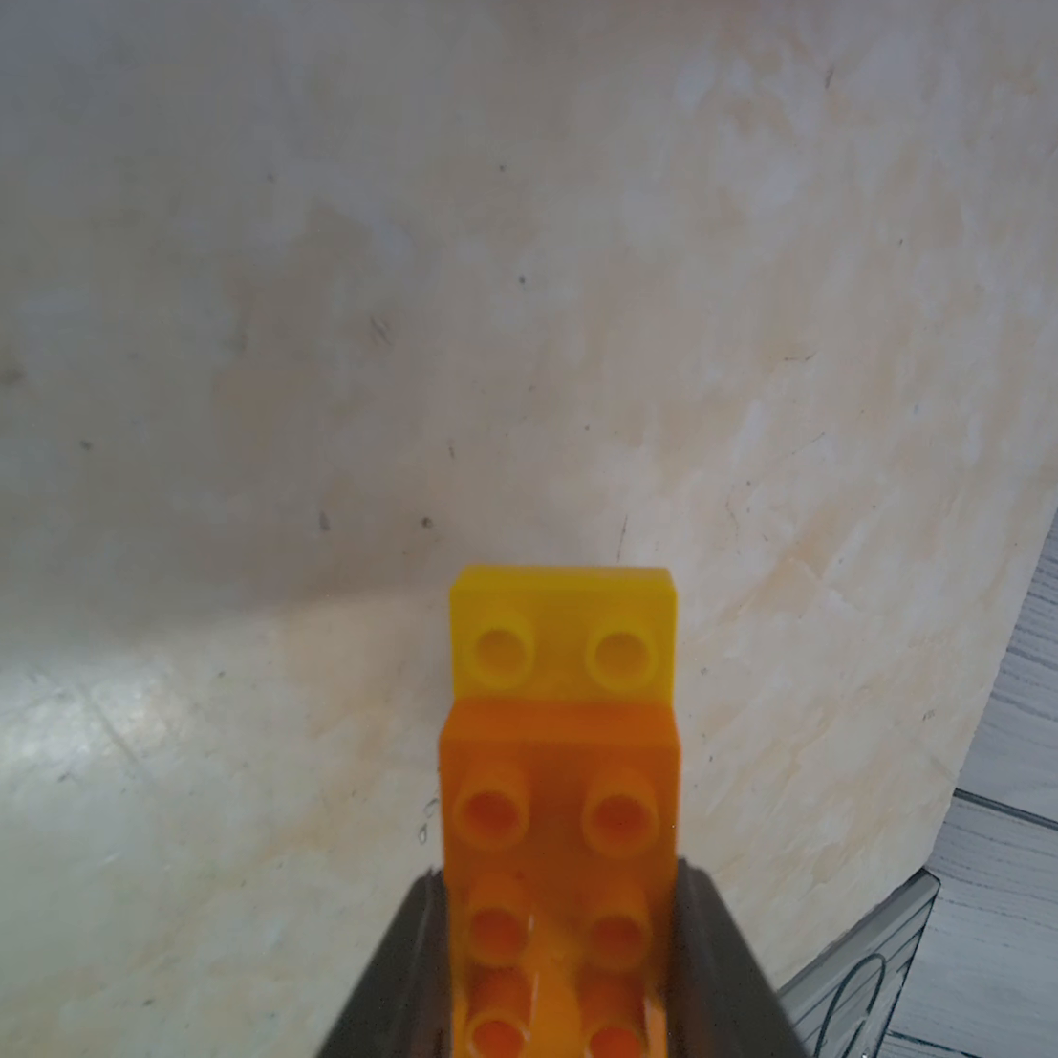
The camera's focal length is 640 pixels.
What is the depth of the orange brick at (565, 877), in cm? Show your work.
True size ≈ 3.0 cm
Edges: (444, 877), (675, 877)
Size in the image = 675 - 444 = 231 px
Distance from the camera = focal length · true size / size in the image = 640 · 3.0 / 231 = 8.3 cm
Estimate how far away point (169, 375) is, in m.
0.096
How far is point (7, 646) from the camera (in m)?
0.095
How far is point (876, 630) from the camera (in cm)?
27.3
